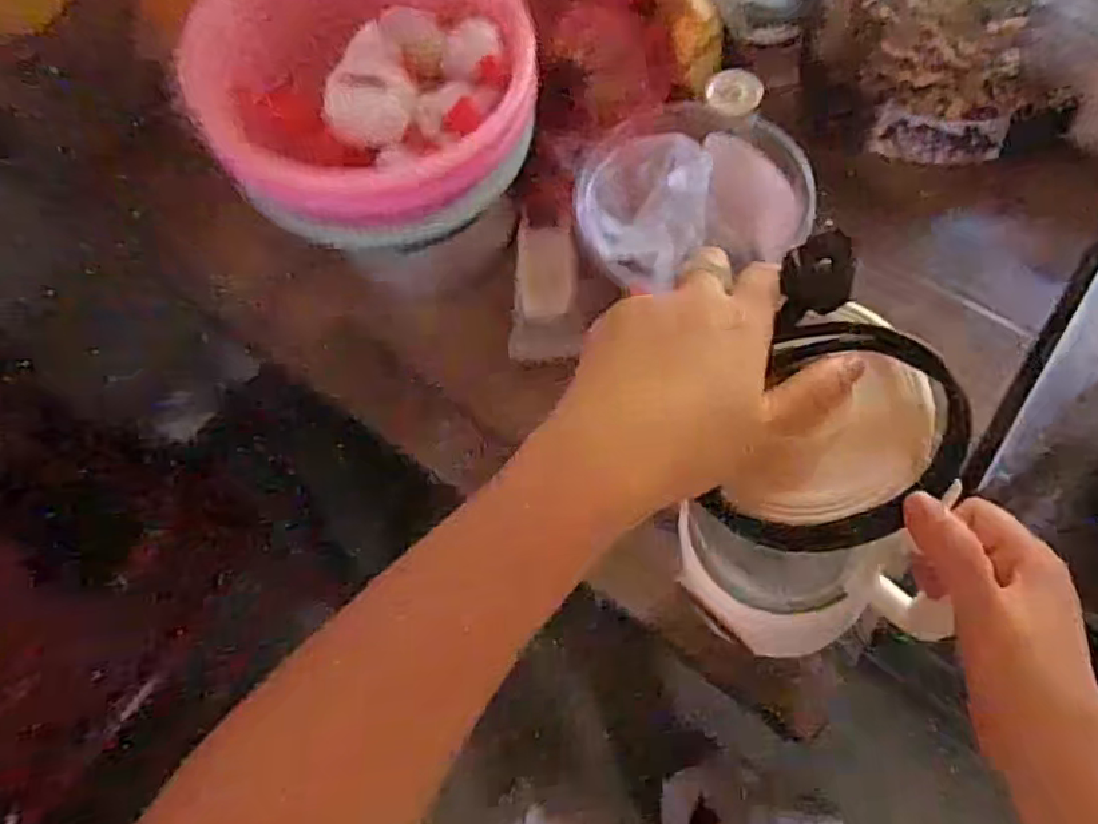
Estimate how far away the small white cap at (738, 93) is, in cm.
77.1
